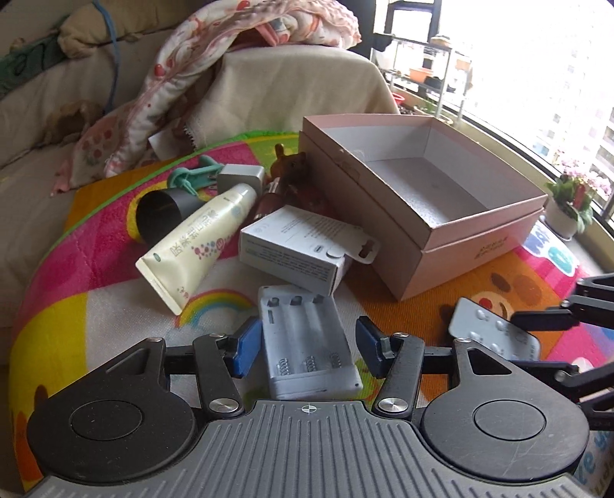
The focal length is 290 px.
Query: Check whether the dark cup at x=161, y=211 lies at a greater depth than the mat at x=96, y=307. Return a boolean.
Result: True
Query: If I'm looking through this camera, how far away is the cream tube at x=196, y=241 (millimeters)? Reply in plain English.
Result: Looks like 187 mm.
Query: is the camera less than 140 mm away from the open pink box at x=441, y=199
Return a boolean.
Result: False
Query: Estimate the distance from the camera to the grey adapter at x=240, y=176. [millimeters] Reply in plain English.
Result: Estimated at 247 mm.
